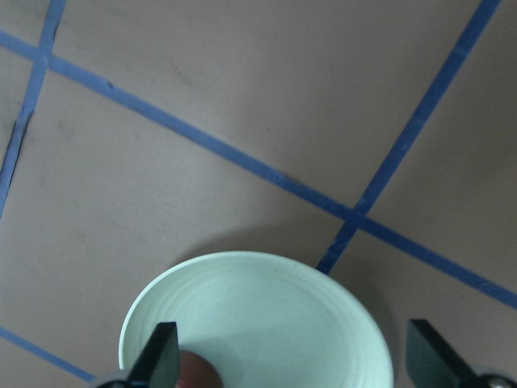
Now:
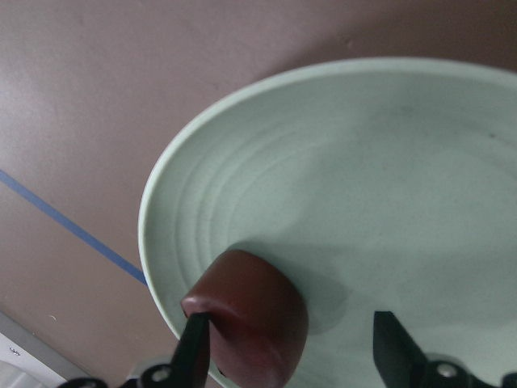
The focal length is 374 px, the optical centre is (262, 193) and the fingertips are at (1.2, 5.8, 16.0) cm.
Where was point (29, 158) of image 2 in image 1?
[22, 314]
